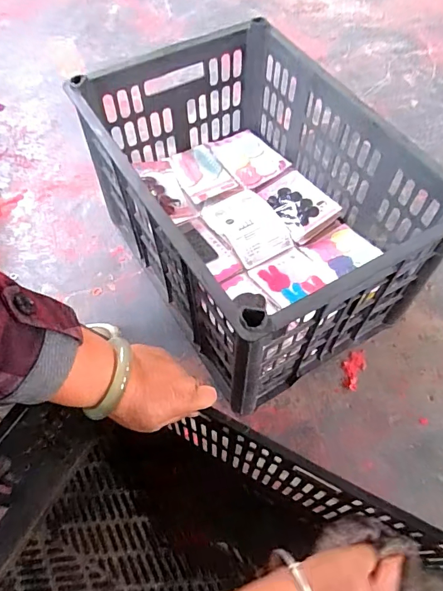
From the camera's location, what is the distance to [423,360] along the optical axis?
0.69 meters

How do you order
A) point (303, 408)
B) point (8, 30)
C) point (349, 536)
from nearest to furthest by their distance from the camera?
1. point (349, 536)
2. point (303, 408)
3. point (8, 30)

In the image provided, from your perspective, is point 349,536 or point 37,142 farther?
point 37,142

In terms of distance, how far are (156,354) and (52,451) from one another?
0.697 ft

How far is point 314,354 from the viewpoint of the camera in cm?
64.6

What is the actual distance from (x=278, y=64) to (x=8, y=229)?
22.38 inches

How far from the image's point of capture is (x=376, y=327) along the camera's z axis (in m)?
0.70

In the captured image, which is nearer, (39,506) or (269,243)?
(39,506)

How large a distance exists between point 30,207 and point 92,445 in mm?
505

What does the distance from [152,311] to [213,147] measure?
32.4cm

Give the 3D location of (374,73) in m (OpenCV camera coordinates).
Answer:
(0.376, -0.540, 1.070)

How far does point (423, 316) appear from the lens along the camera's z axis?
722 millimetres

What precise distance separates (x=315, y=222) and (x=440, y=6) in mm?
1000

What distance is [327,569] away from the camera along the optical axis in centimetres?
34.0

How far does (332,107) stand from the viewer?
62.1cm

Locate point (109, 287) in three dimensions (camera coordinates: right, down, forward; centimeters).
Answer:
(-19.7, -1.3, 76.0)

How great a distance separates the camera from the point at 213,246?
68.0cm

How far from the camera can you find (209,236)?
0.69 m

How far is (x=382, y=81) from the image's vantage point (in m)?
1.06

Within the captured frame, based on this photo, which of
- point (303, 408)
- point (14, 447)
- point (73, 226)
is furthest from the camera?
point (73, 226)

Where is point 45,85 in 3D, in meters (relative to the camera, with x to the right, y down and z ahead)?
(-0.411, -0.492, 1.042)

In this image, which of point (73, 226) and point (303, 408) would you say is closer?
point (303, 408)

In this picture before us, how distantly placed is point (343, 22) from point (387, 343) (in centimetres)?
94.2
